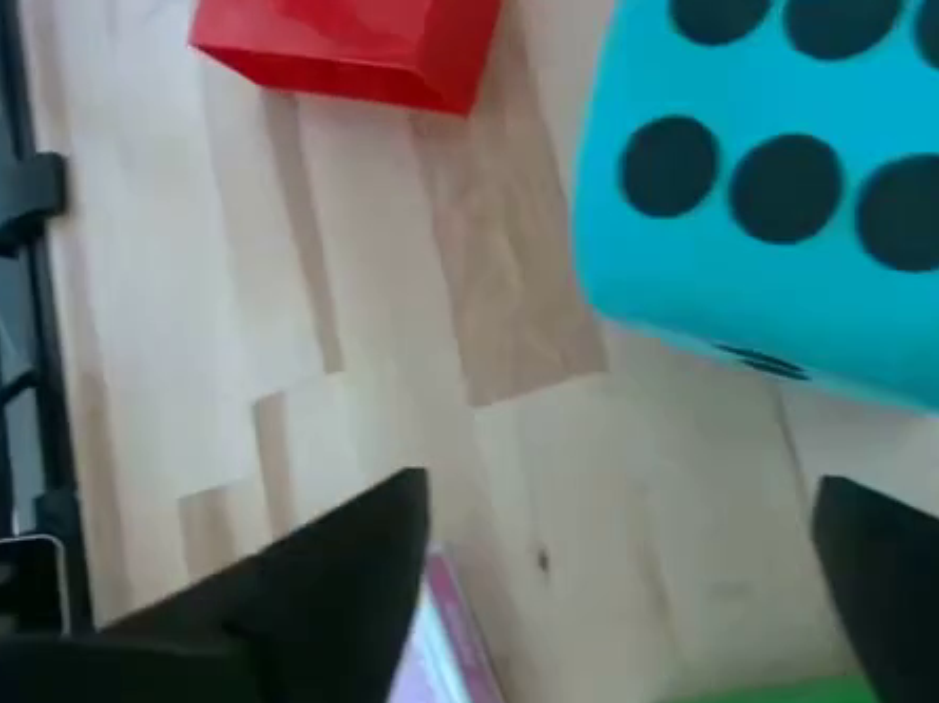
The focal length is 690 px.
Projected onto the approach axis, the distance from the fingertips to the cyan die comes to 1 cm.
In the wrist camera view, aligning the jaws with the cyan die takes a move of 3 cm to the right and 5 cm up.
